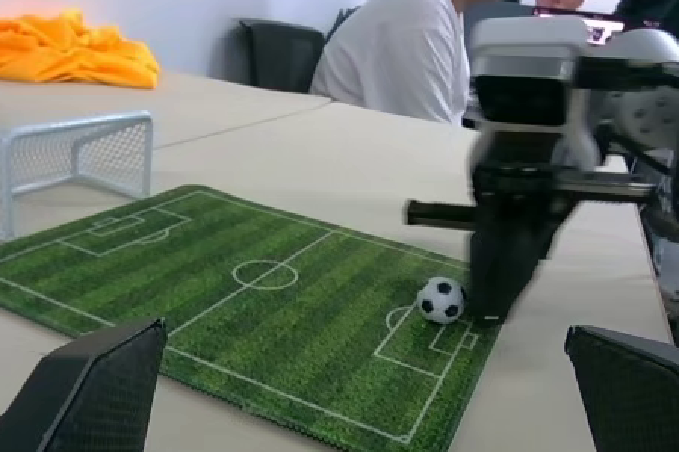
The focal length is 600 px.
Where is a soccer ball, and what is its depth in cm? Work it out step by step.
Location: (440, 303)
Edges: (419, 294), (465, 307)
Span in pixels = √((465 - 419)² + (307 - 294)²) = 48 px
Actual span ≈ 2.2 cm
Distance = focal length × actual span / span in pixels = 600 × 2.2 / 48 = 27.5 cm
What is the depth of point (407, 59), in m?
1.04
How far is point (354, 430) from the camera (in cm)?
20.2
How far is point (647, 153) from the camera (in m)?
0.31
